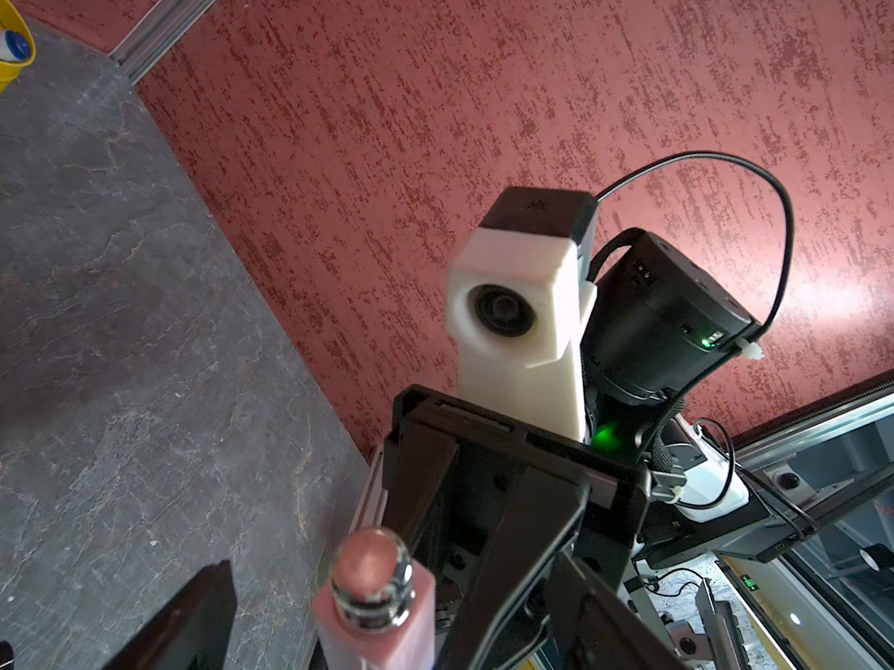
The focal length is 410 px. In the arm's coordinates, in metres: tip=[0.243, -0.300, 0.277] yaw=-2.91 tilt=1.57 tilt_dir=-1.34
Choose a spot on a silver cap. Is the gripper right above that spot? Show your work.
Silver cap: at (373, 561)
Where the gripper would land: (391, 582)
Offset right in the image ~ -0.016 m
Offset up in the image ~ -0.007 m (measured parallel to the ground, though from here the point appears above the landing spot)
Image right, in the arm's axes = (cos(yaw), sin(yaw)) = (cos(-2.91), sin(-2.91)) = (-0.973, -0.230)
Image up, in the arm's axes = (-sin(yaw), cos(yaw)) = (0.230, -0.973)
Move = offset right * image right + offset up * image up = -0.016 * (-0.973, -0.230) + (-0.007) * (0.230, -0.973) = (0.014, 0.010) m
New position = tip + move = (0.243, -0.300) + (0.014, 0.010) = (0.257, -0.290) m
Length of the move = sqrt(0.014**2 + 0.010**2) = 0.017 m
Lined up (within 0.02 m)? 0.017 < 0.02, so yes
